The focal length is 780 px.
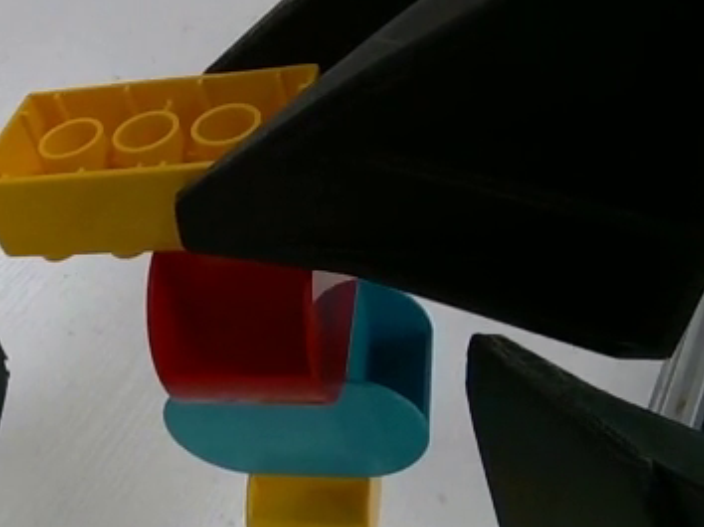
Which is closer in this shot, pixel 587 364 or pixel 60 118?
pixel 60 118

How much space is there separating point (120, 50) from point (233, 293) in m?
0.316

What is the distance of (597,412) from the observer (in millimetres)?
105

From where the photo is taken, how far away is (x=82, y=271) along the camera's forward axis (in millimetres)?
378

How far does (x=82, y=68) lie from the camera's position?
0.406 meters

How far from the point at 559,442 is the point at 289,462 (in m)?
0.090

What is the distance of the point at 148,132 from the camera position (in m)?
0.147

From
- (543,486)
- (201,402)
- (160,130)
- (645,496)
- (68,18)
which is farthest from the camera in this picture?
(68,18)

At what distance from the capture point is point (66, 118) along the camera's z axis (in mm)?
153

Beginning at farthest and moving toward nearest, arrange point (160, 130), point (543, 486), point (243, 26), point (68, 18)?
point (243, 26), point (68, 18), point (160, 130), point (543, 486)

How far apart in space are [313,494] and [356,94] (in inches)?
4.70

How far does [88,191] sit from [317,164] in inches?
1.78

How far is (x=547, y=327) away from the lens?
124mm

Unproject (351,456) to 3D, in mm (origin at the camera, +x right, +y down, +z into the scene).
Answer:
(-1, 45, 181)

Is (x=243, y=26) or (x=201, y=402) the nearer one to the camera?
(x=201, y=402)

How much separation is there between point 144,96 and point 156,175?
1.13 inches

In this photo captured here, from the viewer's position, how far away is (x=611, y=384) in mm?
550

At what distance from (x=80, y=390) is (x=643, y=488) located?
0.324 metres

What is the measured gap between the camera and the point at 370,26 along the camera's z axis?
145mm

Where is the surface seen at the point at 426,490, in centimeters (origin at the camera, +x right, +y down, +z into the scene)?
(4.1, 13.0, 45.2)

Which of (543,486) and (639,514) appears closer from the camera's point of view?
(639,514)

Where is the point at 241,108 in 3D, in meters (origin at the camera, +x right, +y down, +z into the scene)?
(-0.021, -0.029, 0.144)

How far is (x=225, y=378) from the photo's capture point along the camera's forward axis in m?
0.153
